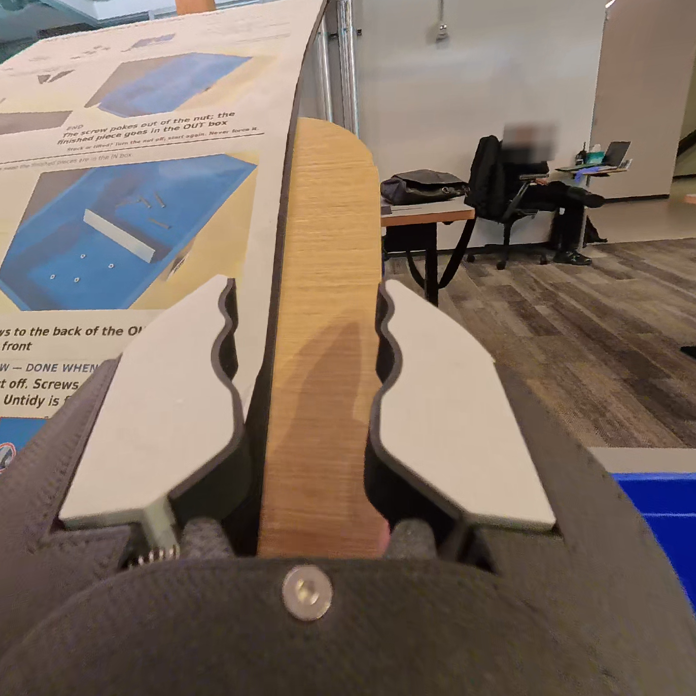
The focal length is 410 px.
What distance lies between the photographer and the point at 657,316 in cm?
266.7

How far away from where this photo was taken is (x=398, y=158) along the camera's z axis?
4.02 metres

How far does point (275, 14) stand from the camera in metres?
0.26

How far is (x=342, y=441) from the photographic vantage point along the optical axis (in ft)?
0.47

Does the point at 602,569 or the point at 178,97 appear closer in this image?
the point at 602,569

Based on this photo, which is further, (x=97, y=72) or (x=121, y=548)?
(x=97, y=72)

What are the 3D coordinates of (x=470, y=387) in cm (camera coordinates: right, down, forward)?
(2.5, 0.7, 9.0)

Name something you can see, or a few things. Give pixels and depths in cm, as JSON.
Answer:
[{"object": "instruction sheet", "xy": [84, 241], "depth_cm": 17.9}, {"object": "tilted wooden board", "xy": [326, 346], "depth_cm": 15.5}, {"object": "blue bin", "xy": [690, 557], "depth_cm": 29.2}, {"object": "seated person", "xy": [548, 188], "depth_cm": 368.7}]

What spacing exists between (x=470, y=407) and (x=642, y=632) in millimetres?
38

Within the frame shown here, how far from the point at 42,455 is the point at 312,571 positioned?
0.05m

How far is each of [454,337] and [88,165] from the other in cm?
21.0

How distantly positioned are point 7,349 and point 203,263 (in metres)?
0.10

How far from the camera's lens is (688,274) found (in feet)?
10.96

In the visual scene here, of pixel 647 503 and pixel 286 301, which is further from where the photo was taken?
pixel 647 503

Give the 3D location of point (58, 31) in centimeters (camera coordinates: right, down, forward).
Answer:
(-259.5, -284.0, 312.7)

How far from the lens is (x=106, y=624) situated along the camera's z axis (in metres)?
0.05

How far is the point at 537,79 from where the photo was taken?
3715mm

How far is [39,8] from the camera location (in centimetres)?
285.5
